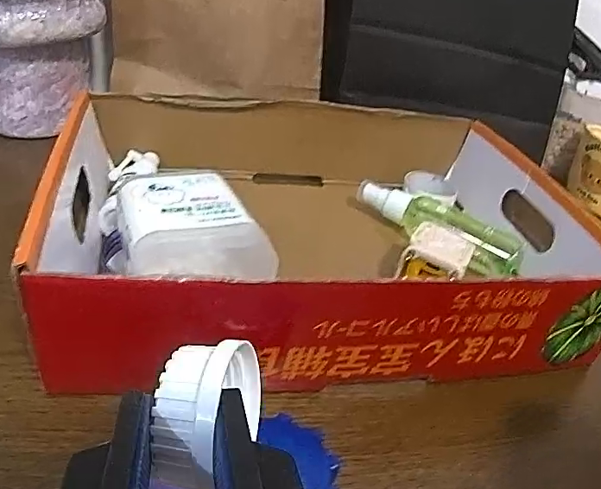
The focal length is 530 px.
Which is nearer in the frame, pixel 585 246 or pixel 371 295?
pixel 371 295

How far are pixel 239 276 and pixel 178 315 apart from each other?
45mm

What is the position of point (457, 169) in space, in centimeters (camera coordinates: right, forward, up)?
(13.9, 45.2, 6.5)

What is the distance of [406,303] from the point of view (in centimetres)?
21.9

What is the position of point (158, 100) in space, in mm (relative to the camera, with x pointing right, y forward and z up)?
(-100, 367, 105)

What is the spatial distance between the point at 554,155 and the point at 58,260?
0.548 meters

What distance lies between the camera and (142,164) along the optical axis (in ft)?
1.196

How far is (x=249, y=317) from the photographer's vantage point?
204 millimetres

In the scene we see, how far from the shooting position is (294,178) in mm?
432

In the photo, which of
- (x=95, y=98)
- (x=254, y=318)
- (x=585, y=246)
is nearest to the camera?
(x=254, y=318)

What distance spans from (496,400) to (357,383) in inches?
3.09

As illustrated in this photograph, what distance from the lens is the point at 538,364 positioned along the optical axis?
27.8 centimetres

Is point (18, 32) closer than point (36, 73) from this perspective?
Yes

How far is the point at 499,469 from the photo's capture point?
0.222 meters

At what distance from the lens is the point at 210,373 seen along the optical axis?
114 mm

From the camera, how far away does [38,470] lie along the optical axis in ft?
0.581

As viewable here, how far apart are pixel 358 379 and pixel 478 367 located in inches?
2.73
